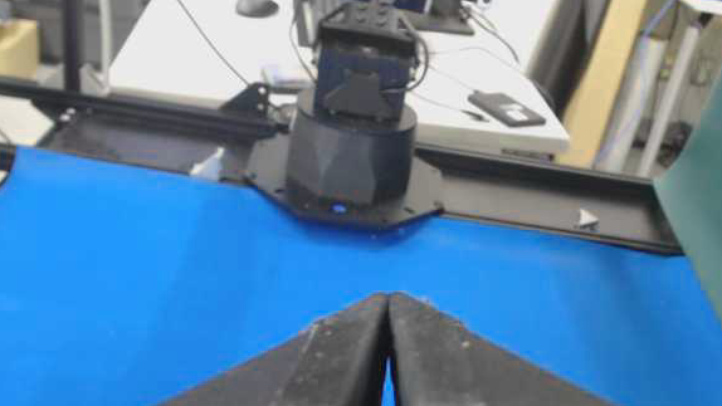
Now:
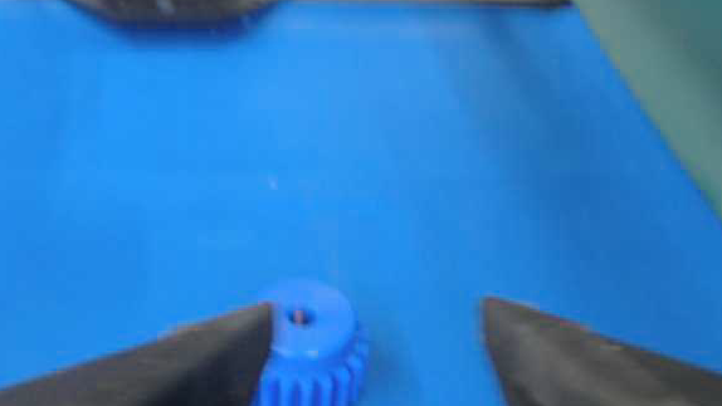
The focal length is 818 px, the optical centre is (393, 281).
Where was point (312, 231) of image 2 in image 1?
out of view
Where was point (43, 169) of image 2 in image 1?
[227, 330]
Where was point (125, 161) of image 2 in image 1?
[291, 334]
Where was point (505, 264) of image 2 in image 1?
out of view
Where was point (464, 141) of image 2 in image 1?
[575, 362]
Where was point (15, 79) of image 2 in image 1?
[213, 252]
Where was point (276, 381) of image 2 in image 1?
moved
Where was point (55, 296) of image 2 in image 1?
out of view
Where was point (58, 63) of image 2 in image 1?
[247, 243]
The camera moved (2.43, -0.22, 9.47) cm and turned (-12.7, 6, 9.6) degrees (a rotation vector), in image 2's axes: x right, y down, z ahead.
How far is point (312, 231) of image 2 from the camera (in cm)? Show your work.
In image 1: out of view, so can't triangulate
Depth by eye ≈ 49.6 cm
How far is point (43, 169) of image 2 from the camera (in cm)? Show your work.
In image 1: (227, 330)
Lens distortion: small
Without the rotation = (227, 330) rotated by (12.7, -6, -9.6) degrees = (129, 183)
Shift in x = 129 - 43 = 86 px
Pixels from centre = 129 - 393 = -264 px
Depth = (focal length × move right - pixels from centre × move ahead) / shift = (818 × 2.43 - (-264) × 9.47) / 86 = (1987.74 - (-2500.08)) / 86 = 4487.82 / 86 = 52.2 cm
